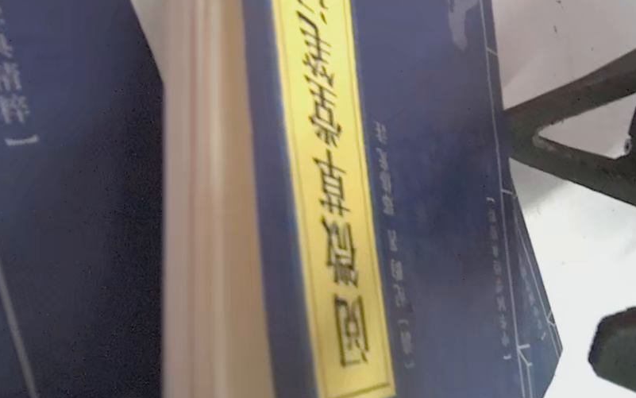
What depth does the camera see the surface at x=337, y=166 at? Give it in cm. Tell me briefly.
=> 11.3 centimeters or so.
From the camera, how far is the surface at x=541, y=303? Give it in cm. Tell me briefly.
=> Estimated at 21.2 centimeters.
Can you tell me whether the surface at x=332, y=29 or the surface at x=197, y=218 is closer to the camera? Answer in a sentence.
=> The surface at x=197, y=218 is nearer the lens.
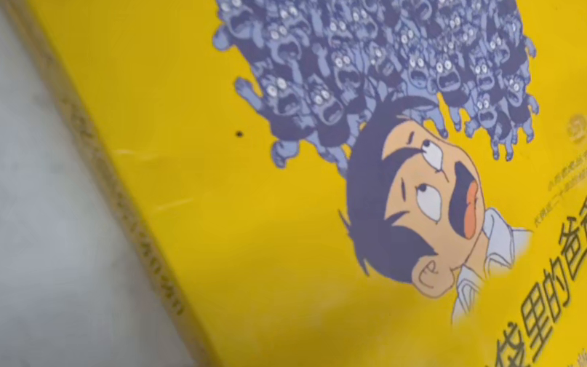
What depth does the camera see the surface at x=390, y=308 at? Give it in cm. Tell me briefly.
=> 11.2 centimeters or so.
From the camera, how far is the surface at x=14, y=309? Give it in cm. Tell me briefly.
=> Estimated at 9.6 centimeters.
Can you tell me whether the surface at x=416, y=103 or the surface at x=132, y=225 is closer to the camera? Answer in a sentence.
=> The surface at x=132, y=225 is nearer the lens.
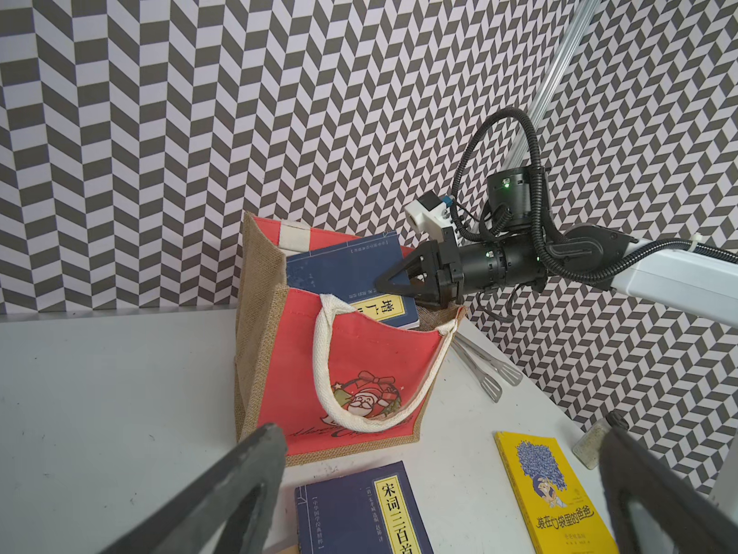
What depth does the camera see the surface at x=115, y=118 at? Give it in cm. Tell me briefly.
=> 43.2 centimeters or so.
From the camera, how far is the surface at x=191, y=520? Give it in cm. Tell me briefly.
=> Estimated at 6.4 centimeters.
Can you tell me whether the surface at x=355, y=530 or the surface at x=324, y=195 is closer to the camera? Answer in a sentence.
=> The surface at x=355, y=530 is nearer the lens.
